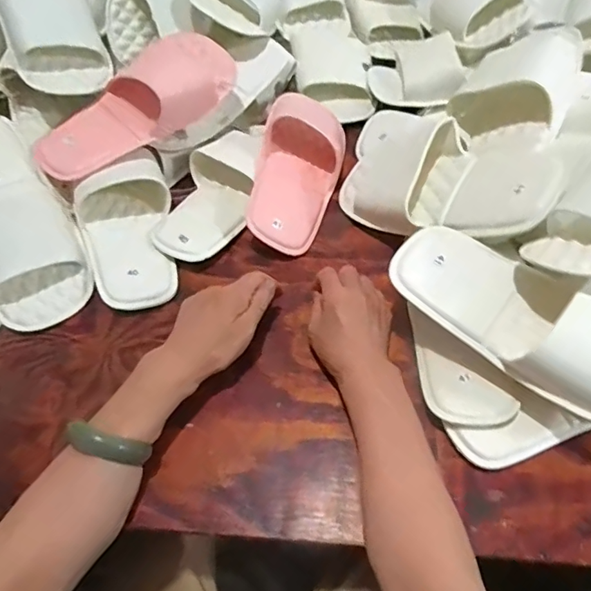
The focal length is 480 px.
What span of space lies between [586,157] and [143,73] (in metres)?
0.47

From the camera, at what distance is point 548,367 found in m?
0.35

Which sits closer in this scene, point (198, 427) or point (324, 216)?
point (198, 427)

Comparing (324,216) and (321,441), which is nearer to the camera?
(321,441)

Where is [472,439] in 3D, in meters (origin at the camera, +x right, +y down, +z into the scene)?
(0.151, 0.123, 0.392)

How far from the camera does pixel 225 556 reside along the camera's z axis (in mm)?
995

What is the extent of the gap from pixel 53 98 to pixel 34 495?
465 millimetres

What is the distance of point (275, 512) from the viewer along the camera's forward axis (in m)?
0.39

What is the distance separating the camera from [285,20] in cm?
73.8

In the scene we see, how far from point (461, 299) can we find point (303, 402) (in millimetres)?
173

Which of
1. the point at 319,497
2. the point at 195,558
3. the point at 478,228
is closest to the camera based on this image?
the point at 319,497

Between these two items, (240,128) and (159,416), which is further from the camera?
(240,128)

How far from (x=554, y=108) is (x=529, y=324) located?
0.22 meters

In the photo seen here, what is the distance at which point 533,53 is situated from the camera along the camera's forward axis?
49.4cm

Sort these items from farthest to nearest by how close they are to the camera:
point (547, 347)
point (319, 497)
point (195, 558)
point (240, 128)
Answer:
1. point (240, 128)
2. point (195, 558)
3. point (319, 497)
4. point (547, 347)

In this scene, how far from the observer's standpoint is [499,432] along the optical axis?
0.39 m

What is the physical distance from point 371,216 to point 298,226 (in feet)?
0.28

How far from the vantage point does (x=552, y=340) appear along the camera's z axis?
0.35 metres

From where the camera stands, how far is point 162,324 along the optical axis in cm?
51.4

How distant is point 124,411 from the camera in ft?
1.33

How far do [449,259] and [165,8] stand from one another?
0.48m

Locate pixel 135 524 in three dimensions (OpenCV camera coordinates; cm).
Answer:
(-12.9, 18.7, 39.2)

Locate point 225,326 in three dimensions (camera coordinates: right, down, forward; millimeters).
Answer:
(-60, 29, 434)
